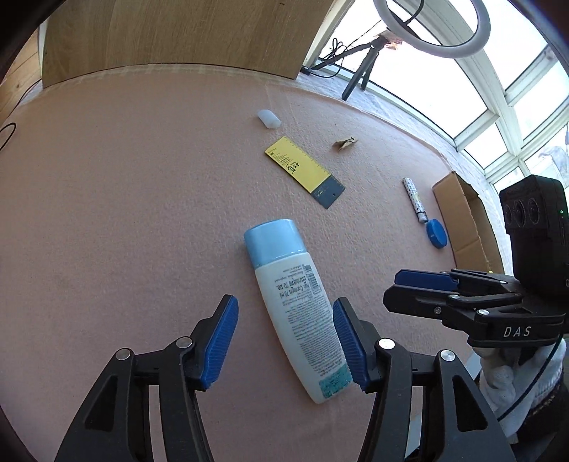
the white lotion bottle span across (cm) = 4.4
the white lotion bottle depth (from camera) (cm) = 14.4
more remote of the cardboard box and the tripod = tripod
